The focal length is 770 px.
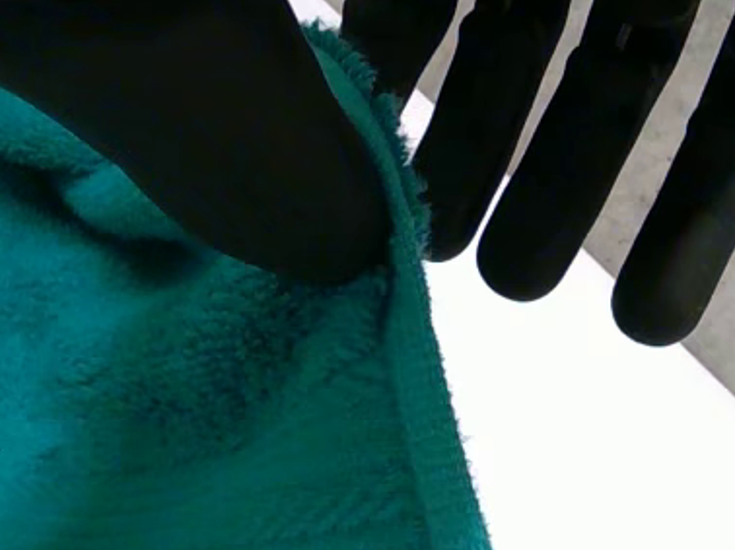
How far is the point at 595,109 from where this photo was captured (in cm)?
13.0

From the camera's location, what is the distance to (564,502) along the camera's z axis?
1.115ft

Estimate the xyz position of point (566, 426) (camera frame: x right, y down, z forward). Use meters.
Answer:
(0.105, 0.080, 0.393)

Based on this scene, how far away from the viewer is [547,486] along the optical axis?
341 mm

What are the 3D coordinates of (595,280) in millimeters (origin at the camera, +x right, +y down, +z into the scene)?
(180, 5, 594)

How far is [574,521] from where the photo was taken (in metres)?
0.333

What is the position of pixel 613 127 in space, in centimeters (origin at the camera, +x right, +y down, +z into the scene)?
(4.2, -2.5, 13.0)

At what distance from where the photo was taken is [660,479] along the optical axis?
408mm

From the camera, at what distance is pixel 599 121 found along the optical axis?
130 millimetres

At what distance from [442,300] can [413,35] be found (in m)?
0.289

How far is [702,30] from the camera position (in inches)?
22.01

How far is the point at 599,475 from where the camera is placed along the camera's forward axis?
1.232 ft

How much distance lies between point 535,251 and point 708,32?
0.512 m

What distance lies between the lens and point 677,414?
19.34 inches
